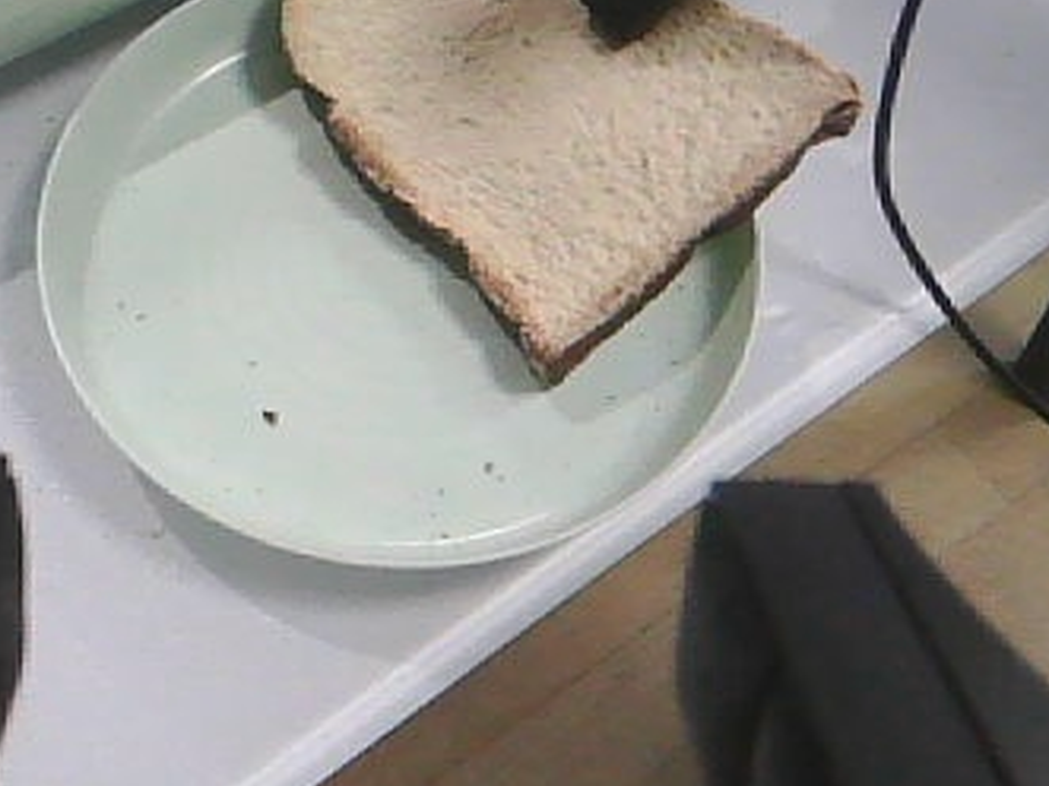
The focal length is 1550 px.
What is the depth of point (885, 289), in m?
0.418
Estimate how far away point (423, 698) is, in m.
0.356
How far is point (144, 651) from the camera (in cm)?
35.6
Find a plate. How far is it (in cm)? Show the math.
Position in the image: (286, 362)
Edge pixels: (61, 137), (657, 473)
Size in pixels = √((657 − 61)² + (473 − 137)²) = 684 px
Actual size ≈ 17.4 cm
Distance from the camera = focal length × actual size ÷ size in pixels = 1550 × 17.4 ÷ 684 = 39.4 cm
